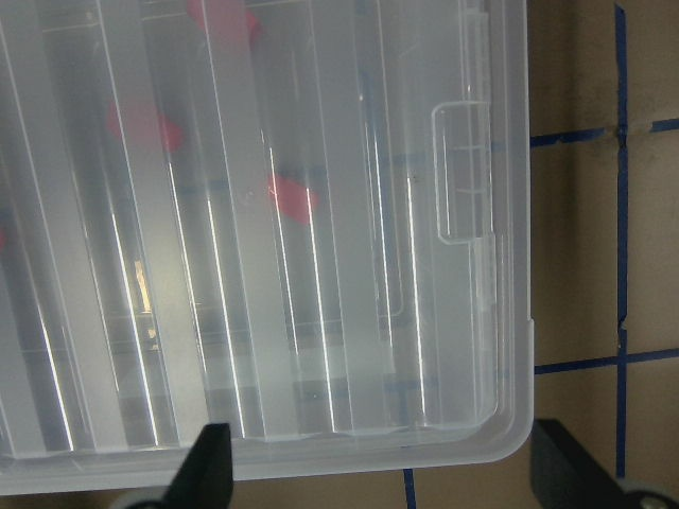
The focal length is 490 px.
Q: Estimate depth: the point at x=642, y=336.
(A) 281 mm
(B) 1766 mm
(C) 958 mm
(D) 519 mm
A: D
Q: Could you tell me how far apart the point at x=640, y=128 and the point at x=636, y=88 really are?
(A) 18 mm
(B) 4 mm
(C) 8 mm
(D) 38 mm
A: D
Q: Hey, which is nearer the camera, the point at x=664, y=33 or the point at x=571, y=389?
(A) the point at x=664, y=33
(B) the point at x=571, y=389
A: A
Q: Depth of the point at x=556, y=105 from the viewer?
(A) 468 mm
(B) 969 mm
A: A
